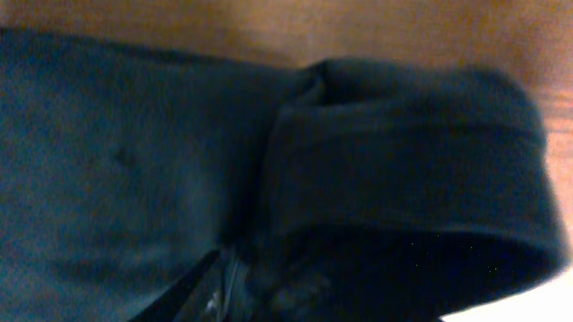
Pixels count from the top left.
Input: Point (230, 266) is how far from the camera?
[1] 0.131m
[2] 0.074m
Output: [1]
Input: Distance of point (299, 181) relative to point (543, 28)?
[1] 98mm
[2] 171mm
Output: [2]
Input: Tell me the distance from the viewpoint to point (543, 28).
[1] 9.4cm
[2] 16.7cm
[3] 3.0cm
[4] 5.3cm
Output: [2]
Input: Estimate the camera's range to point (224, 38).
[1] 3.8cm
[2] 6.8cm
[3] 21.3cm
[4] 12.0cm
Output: [4]
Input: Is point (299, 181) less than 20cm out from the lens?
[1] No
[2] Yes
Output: [2]
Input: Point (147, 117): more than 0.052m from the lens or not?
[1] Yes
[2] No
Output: [1]
